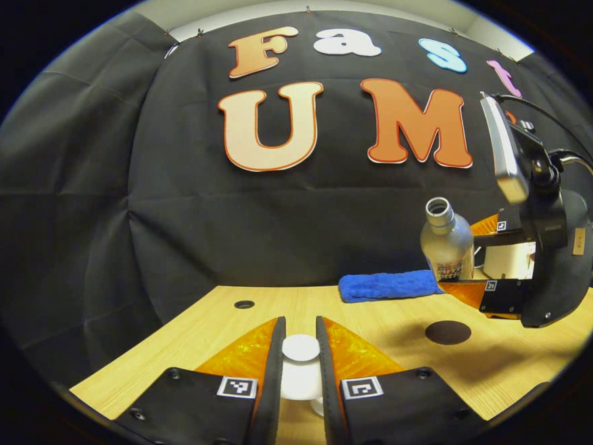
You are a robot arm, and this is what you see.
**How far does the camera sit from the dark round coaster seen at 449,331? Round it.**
29cm.

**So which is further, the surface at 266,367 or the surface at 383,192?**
The surface at 383,192.

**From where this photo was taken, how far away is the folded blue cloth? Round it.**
51cm.

